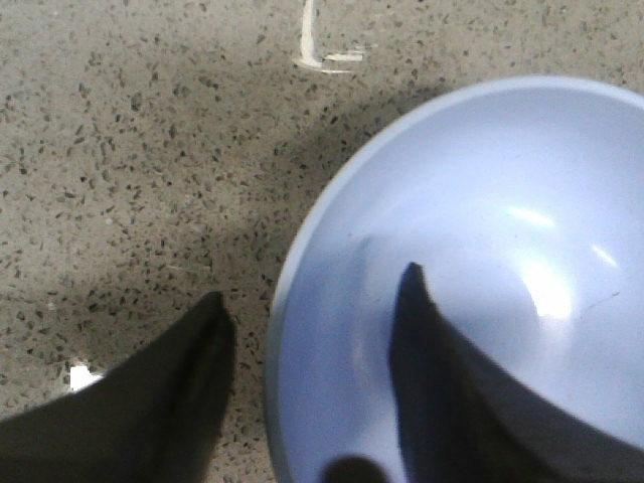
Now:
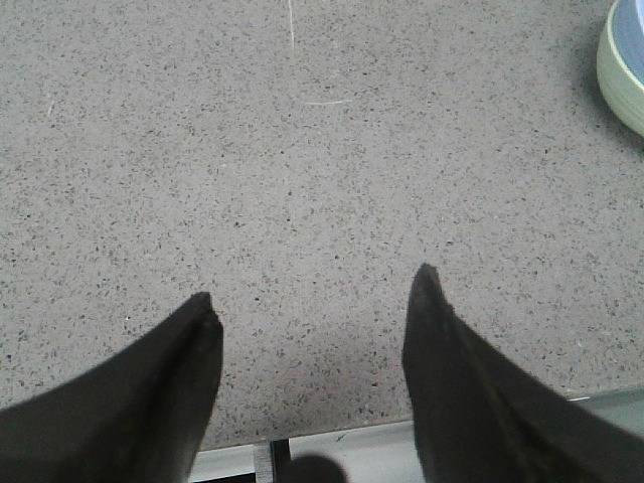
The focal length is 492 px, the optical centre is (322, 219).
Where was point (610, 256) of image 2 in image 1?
out of view
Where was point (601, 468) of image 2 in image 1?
on the gripper
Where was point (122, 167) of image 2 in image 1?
out of view
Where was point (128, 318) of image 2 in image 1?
out of view
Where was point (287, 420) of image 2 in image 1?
out of view
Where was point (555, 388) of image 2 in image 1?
out of view
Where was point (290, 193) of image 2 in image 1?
out of view
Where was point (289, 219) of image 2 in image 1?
out of view
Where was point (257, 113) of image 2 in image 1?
hidden
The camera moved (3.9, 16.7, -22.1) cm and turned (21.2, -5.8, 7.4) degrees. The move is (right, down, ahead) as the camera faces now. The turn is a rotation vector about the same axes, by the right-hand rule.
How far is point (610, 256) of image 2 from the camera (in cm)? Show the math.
In image 1: out of view, so can't triangulate
Estimated depth ≈ 30.9 cm
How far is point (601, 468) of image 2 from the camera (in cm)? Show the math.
In image 1: it moves with the camera, so can't triangulate
Estimated depth ≈ 6.0 cm
